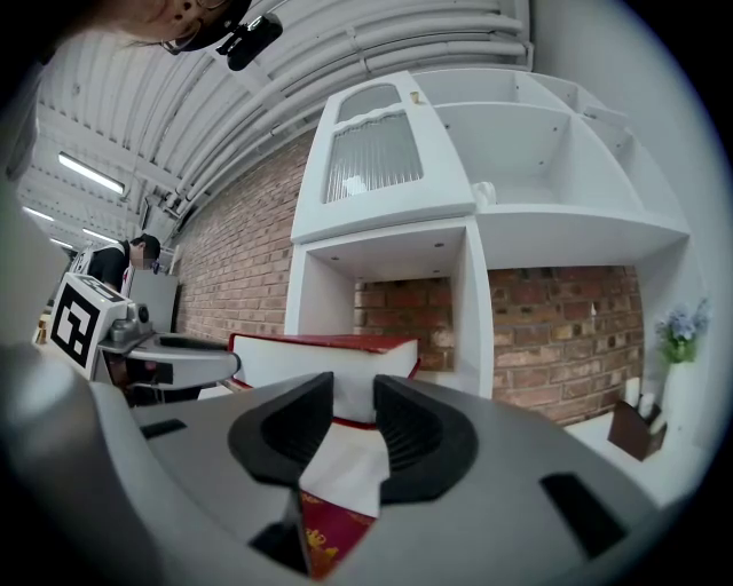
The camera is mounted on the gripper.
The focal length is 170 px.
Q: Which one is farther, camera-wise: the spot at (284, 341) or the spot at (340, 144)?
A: The spot at (340, 144)
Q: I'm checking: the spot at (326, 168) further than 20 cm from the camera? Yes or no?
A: Yes
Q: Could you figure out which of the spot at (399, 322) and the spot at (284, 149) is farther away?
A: The spot at (284, 149)
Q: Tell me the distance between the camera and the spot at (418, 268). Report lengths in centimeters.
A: 35.3 cm
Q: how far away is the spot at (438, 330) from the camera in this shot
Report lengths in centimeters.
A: 45.3 cm
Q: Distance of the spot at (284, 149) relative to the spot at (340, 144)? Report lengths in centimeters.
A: 123.8 cm
